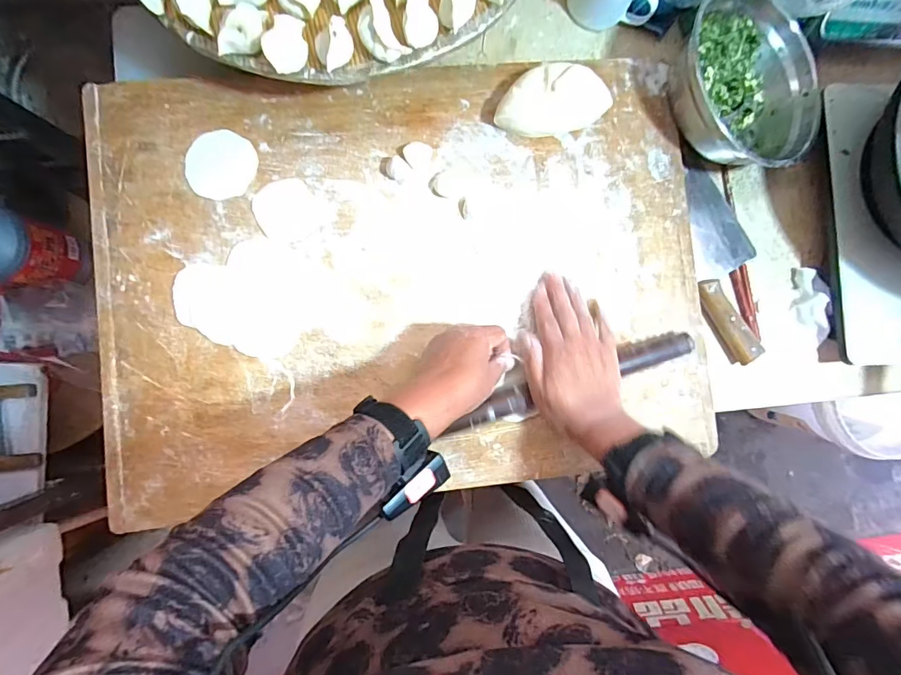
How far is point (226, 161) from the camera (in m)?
0.505
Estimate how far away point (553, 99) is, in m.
0.494
